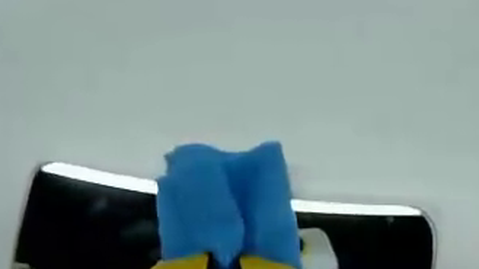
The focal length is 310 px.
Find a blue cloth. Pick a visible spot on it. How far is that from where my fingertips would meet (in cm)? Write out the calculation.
Where the fingertips would meet: at (234, 244), depth ≈ 12.8 cm
Blue cloth: at (223, 202), depth ≈ 11.2 cm
Ahead = object depth - fingertip depth = 11.2 - 12.8 = -1.6 cm
Right of the fingertips ≈ -0.6 cm
Down from the fingertips ≈ -2.4 cm
Distance = √(ahead² + right² + down²) = √((-1.6)² + (-0.6)² + (-2.4)²) = 2.9 cm
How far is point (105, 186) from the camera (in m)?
0.160
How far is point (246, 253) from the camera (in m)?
0.103
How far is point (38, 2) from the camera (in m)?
0.275
